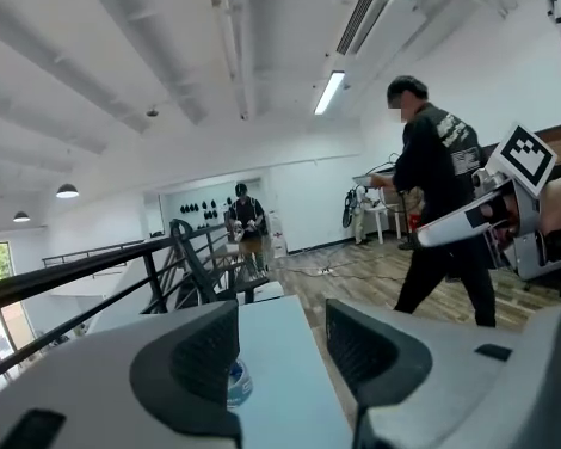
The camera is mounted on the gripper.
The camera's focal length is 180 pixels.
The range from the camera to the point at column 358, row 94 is 132.6 inches.
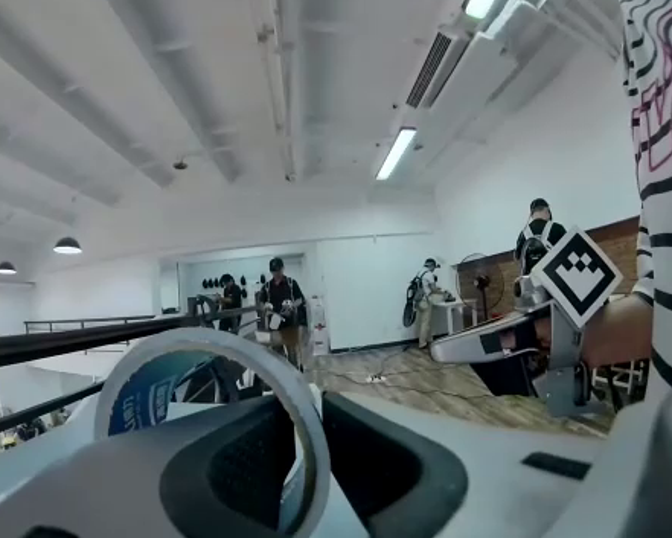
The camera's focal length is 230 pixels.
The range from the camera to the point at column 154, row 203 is 167.0 inches.
